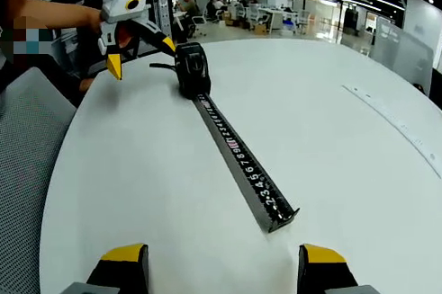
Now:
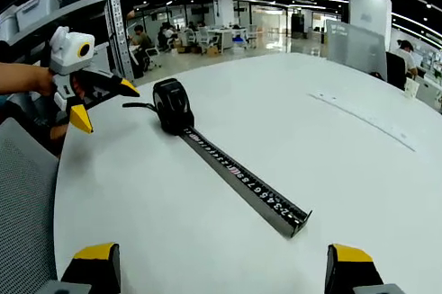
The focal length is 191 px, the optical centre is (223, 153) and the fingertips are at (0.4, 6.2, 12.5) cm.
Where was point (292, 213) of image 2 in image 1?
[278, 205]
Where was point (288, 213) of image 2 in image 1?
[273, 204]
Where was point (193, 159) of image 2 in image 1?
[199, 126]
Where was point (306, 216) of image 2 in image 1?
[292, 213]
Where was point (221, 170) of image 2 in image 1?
[220, 141]
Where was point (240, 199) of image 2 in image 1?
[230, 175]
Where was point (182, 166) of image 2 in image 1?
[187, 131]
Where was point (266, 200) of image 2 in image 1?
[254, 182]
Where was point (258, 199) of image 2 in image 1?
[246, 179]
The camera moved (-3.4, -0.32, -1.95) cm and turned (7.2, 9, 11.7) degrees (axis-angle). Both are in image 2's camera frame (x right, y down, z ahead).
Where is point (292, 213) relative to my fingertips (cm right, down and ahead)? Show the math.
In image 1: (278, 205)
Lens distortion: too large to triangulate
Depth ≈ 16.8 cm
Right of the camera ≈ 6.6 cm
Down from the camera ≈ 5.8 cm
From the fingertips = (right, down, depth) − fingertips = (6.6, 5.8, 16.8) − (0.4, 6.2, 12.5) = (6.2, -0.4, 4.3) cm
Between the fingers? no
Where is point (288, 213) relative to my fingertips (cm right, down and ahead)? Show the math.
In image 1: (273, 204)
Lens distortion: too large to triangulate
Depth ≈ 16.9 cm
Right of the camera ≈ 6.2 cm
Down from the camera ≈ 5.8 cm
From the fingertips = (right, down, depth) − fingertips = (6.2, 5.8, 16.9) − (0.4, 6.2, 12.5) = (5.8, -0.4, 4.4) cm
Between the fingers? no
